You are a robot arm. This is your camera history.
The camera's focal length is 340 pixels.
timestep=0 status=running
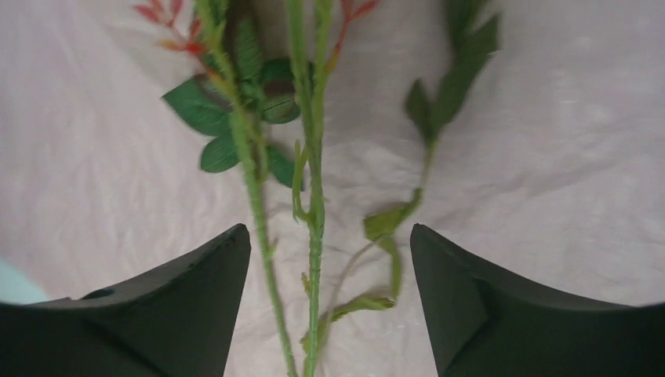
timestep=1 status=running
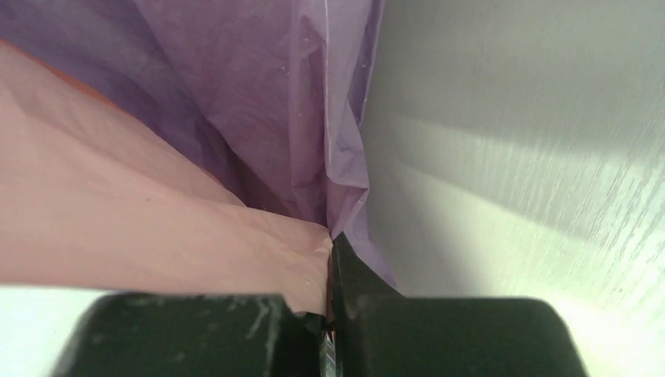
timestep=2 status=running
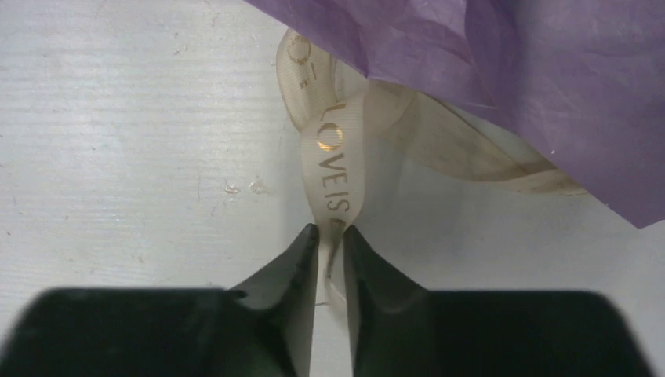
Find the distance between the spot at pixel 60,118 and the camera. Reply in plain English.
That's 14.9 cm.
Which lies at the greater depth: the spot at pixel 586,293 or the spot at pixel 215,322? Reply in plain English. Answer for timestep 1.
The spot at pixel 586,293 is more distant.
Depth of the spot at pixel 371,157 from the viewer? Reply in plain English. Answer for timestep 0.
Approximately 18.5 cm.
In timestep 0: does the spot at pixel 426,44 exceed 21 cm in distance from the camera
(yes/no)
no
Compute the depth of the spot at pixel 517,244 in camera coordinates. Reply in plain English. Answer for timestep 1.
The camera is 15.3 cm from the spot at pixel 517,244.
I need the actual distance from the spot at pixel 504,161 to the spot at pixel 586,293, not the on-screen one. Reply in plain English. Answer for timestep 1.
Just about 7.2 cm.
